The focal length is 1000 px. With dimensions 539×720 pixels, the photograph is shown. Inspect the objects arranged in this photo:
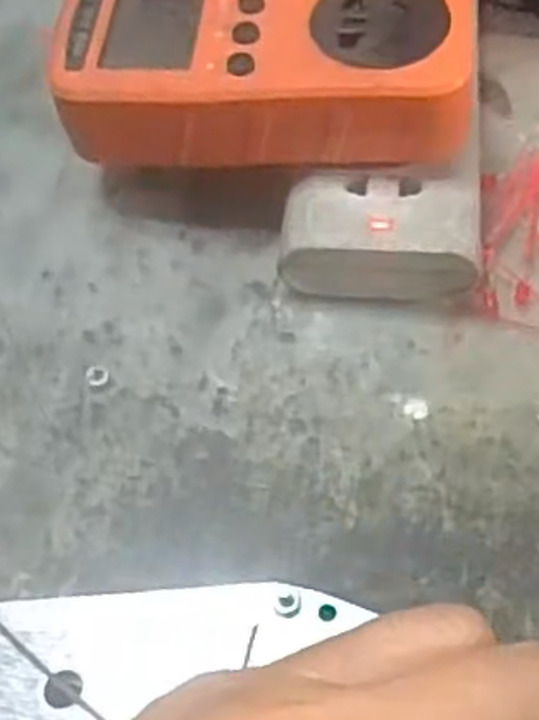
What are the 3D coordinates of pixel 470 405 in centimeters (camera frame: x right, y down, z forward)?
(6.3, 1.4, 30.7)

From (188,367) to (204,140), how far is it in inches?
2.75

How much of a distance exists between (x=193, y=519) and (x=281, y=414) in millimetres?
43

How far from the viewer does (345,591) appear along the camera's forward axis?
0.274 meters

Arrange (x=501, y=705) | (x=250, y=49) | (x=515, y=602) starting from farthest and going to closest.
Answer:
(x=250, y=49) > (x=515, y=602) > (x=501, y=705)

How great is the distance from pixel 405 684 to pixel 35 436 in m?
0.183

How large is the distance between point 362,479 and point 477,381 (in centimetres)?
5.2

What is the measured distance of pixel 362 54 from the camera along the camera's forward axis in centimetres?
29.8

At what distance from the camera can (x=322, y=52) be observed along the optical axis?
29.8 centimetres

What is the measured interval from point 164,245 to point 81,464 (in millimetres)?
84

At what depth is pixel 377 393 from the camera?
30.9 centimetres

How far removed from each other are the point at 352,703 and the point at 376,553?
0.148m

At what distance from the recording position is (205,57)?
0.301 meters

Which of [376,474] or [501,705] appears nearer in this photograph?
[501,705]

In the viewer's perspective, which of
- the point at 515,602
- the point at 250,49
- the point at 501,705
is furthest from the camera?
the point at 250,49

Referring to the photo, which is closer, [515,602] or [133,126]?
[515,602]

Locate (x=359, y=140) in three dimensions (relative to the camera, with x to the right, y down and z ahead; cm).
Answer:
(2.7, -6.7, 30.3)

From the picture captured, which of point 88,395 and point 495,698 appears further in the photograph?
point 88,395

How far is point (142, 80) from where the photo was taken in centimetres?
30.0

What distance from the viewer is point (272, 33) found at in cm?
30.3

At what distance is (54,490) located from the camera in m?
0.289

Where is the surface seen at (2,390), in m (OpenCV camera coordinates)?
(-0.080, 0.009, 0.307)

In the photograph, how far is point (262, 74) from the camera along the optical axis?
297 mm
